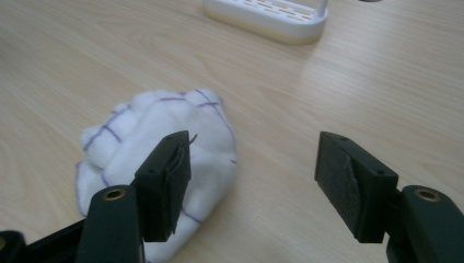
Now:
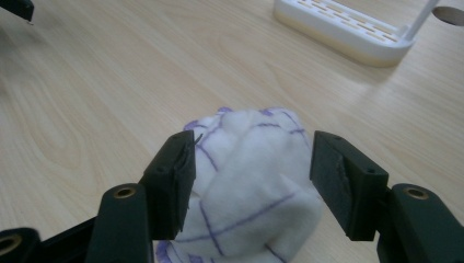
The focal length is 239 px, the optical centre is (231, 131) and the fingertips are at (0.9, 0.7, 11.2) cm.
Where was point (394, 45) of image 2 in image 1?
[309, 22]
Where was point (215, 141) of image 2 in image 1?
[122, 121]
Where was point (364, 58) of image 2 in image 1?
[287, 38]
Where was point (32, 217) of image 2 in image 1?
out of view
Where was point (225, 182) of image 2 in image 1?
[126, 152]
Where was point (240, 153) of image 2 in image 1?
[140, 126]
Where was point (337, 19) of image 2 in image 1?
[261, 7]
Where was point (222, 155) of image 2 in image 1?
[127, 130]
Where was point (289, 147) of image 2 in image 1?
[195, 117]
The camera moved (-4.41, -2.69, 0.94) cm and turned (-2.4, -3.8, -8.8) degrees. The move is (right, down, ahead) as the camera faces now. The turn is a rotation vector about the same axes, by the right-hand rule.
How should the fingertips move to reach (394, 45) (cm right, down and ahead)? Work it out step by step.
Same point in image 1: (309, 22)
Lens distortion: small
Corrected for the turn = (309, 22) rotated by (2.4, 3.8, 8.8) degrees = (346, 22)
Disparity in x = 346 - 394 = -48 px
Pixels from centre = 346 - 231 = 115 px
Depth = (focal length * move right - pixels from centre * move ahead) / disparity = (239 * (-4.41) - 115 * 0.94) / (-48) = (-1053.99 - 108.1) / (-48) = -1162.09 / (-48) = 24.2 cm
Right of the camera: about 16.7 cm
Down from the camera: about -8.8 cm
Offset = (right, down, depth) - fingertips = (16.7, -8.8, 24.2) - (0.9, 0.7, 11.2) = (15.8, -9.5, 13.0) cm
If I closed now, would that point be between the fingertips? no
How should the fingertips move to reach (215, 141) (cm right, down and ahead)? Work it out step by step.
Same point in image 1: (122, 121)
Lens distortion: small
Corrected for the turn = (122, 121) rotated by (2.4, 3.8, 8.8) degrees = (144, 96)
Disparity in x = 144 - 215 = -71 px
Pixels from centre = 144 - 231 = -87 px
Depth = (focal length * move right - pixels from centre * move ahead) / disparity = (239 * (-4.41) - (-87) * 0.94) / (-71) = (-1053.99 - (-81.78)) / (-71) = -972.21 / (-71) = 13.7 cm
Right of the camera = (x - centre x) * depth / focal length = (215 - 231) * 13.7 / 239 = -0.9 cm
Down from the camera = (y - centre y) * depth / focal length = (141 - 131) * 13.7 / 239 = 0.6 cm
Offset = (right, down, depth) - fingertips = (-0.9, 0.6, 13.7) - (0.9, 0.7, 11.2) = (-1.8, -0.1, 2.5) cm
If I closed now, would that point be between the fingertips? no
